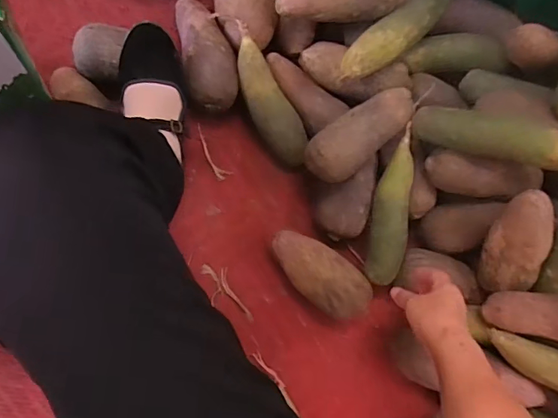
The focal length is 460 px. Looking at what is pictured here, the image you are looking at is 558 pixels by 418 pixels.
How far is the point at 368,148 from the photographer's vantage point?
2.075ft

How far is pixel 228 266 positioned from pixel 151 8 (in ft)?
1.342

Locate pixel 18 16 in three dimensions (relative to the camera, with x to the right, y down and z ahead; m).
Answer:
(-0.389, -0.290, 0.639)

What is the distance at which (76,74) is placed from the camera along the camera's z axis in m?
0.597

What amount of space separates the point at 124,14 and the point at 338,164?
397mm

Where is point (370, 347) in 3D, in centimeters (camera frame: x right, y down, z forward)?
(13.6, 21.1, 71.9)

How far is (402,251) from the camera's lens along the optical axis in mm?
677

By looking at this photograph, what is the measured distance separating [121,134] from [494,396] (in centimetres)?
36.5

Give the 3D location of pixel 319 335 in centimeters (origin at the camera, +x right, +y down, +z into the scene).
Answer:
(5.8, 18.9, 69.7)

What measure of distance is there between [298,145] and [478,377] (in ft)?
1.238

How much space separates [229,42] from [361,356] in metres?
0.506

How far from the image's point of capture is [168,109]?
1.959 ft

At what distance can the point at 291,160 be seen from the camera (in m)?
0.690

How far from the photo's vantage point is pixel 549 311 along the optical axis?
0.631 metres

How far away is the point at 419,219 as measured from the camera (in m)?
0.740

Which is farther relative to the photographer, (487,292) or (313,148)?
(487,292)

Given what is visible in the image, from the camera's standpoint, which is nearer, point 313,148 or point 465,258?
point 313,148

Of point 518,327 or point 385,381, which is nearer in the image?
point 518,327

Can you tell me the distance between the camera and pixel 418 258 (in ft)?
2.207

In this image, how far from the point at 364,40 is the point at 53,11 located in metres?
0.463

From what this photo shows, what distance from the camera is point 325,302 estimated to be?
2.091ft
